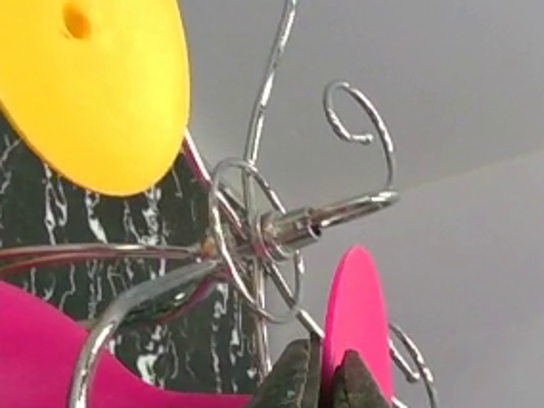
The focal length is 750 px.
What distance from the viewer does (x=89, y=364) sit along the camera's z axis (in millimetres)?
175

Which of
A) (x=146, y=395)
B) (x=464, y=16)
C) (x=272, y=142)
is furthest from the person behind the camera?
(x=272, y=142)

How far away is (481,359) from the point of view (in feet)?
2.764

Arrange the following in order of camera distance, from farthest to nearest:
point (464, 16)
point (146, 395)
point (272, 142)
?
1. point (272, 142)
2. point (464, 16)
3. point (146, 395)

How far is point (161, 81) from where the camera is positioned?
0.619 feet

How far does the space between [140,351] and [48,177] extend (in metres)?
0.180

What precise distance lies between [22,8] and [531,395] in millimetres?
763

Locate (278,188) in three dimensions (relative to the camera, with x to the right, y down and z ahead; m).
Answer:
(0.011, -0.019, 1.028)

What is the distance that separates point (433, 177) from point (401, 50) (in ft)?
0.765

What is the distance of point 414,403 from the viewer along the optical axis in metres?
0.852

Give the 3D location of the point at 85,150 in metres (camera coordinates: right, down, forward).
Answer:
(-0.037, -0.010, 0.156)

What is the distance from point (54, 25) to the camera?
0.157 metres

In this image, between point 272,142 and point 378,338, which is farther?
point 272,142

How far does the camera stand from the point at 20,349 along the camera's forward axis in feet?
0.583

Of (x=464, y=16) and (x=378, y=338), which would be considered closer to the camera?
(x=378, y=338)

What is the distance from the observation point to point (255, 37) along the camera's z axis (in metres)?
0.811

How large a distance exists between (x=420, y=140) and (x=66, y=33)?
82.0 centimetres

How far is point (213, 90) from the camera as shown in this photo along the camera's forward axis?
874 millimetres

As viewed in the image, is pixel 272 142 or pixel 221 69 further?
pixel 272 142

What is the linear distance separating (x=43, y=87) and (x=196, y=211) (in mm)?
742

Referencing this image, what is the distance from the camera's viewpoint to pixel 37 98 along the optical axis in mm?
146

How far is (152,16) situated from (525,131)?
81.8 cm

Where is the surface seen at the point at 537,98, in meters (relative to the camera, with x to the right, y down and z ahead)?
(0.315, -0.125, 0.881)
